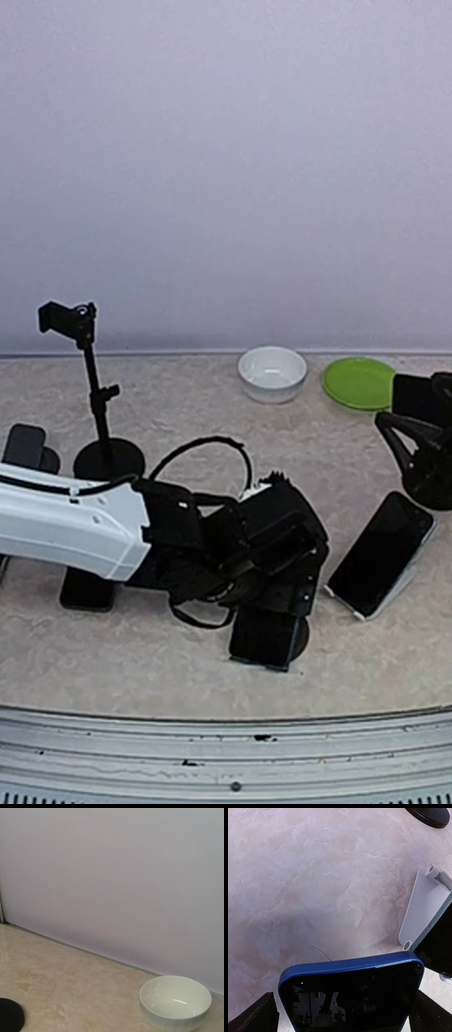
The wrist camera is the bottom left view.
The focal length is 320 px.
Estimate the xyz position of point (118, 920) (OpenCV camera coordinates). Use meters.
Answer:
(0.014, 0.001, 0.733)

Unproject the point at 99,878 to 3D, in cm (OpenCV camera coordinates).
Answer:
(-2.9, -9.5, 72.3)

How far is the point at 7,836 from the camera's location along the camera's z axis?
0.86 meters

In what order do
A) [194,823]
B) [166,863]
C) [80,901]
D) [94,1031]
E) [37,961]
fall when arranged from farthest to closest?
[80,901]
[37,961]
[166,863]
[194,823]
[94,1031]

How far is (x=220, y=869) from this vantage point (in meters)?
0.56

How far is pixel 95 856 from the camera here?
708mm

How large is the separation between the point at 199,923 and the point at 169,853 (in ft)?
0.49

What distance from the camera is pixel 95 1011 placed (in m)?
0.56

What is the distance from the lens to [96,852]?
0.70 metres

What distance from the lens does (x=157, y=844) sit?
61.6 cm

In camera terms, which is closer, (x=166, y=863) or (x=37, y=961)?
(x=166, y=863)

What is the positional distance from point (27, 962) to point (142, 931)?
0.28 metres

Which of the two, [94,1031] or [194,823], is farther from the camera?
[194,823]

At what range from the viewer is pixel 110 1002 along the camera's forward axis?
59.3 cm

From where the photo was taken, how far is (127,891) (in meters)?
0.69

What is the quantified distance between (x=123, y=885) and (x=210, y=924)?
205 mm

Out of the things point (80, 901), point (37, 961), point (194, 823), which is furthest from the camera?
point (80, 901)

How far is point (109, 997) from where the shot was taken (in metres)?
0.60

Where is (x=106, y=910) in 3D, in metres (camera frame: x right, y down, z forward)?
(-0.012, -0.023, 0.742)

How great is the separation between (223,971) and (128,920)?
23.5 cm

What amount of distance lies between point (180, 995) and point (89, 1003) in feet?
0.56

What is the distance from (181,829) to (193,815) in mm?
35

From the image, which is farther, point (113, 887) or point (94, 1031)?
point (113, 887)
